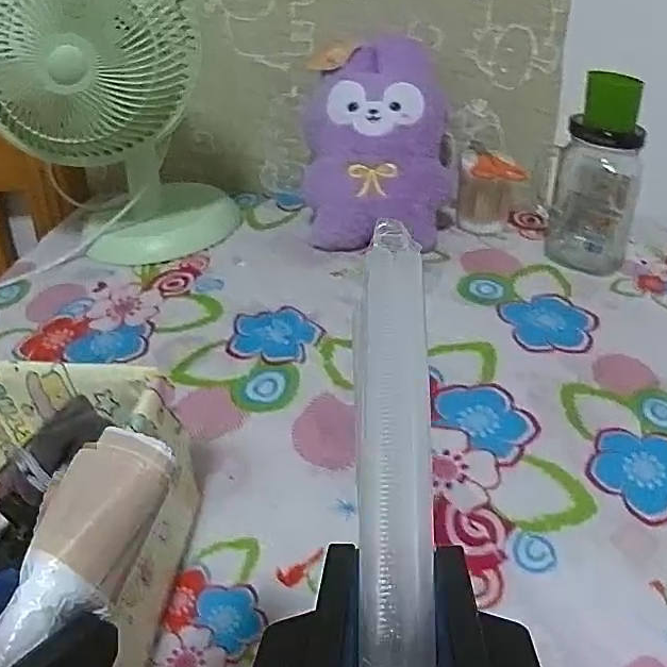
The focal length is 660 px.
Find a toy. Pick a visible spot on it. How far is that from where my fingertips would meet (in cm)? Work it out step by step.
Where the fingertips would meet: pixel (397, 582), depth ≈ 12.9 cm
Toy: pixel (376, 116), depth ≈ 57.1 cm
Forward = object depth - fingertip depth = 57.1 - 12.9 = 44.2 cm
Right of the fingertips ≈ -1.6 cm
Down from the fingertips ≈ -30.2 cm
Distance = √(forward² + right² + down²) = √(44.2² + (-1.6)² + (-30.2)²) = 53.6 cm
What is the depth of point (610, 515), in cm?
36.8
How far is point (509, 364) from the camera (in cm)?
47.9
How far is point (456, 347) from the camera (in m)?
0.494
